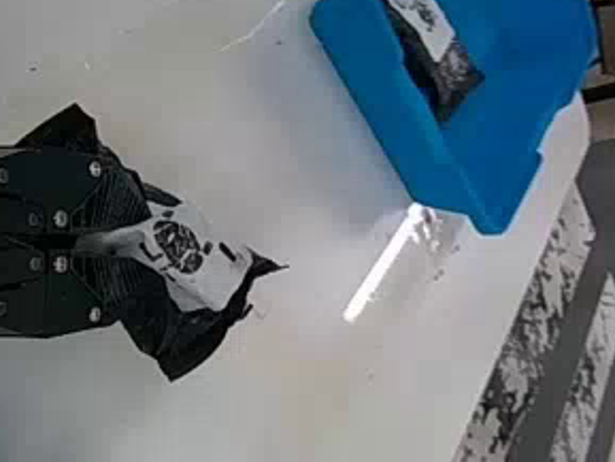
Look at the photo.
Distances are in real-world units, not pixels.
d(point (x=358, y=273), point (x=339, y=145)): 0.10 m
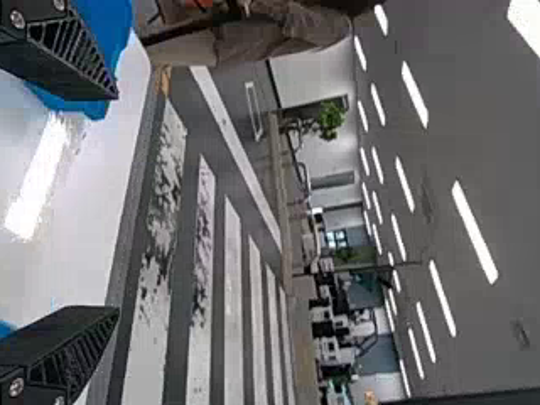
d(point (x=210, y=53), point (x=329, y=198)): 9.73 m
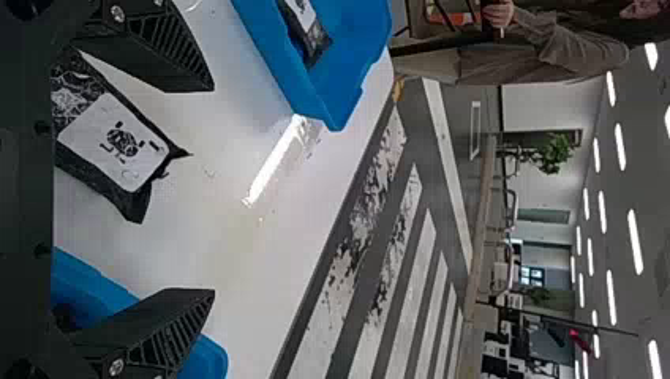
d(point (x=348, y=239), point (x=530, y=149)): 8.13 m
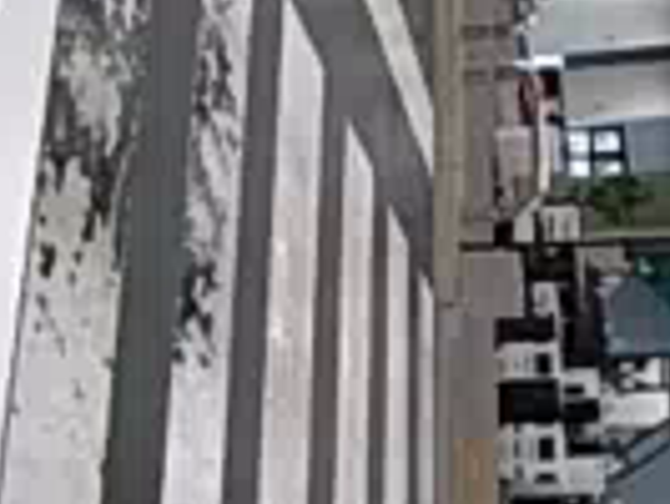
d(point (x=209, y=189), point (x=314, y=360)): 1.16 m
